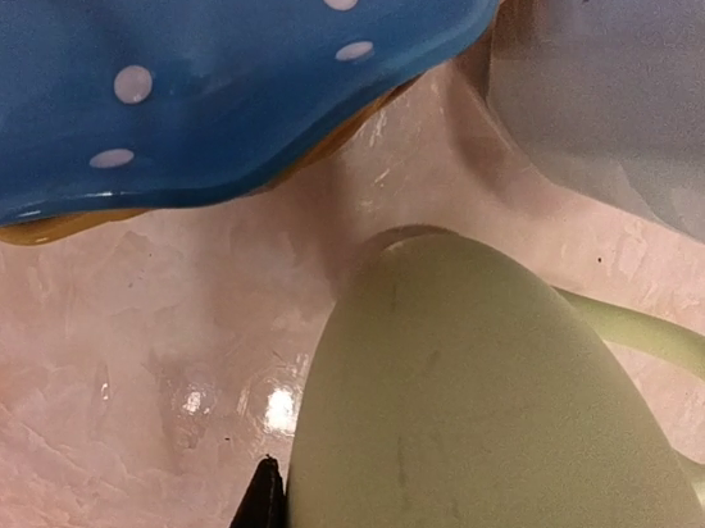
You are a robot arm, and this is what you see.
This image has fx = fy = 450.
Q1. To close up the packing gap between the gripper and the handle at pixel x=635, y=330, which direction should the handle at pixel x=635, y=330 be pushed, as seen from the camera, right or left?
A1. Left.

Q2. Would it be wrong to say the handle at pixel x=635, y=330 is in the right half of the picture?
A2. No.

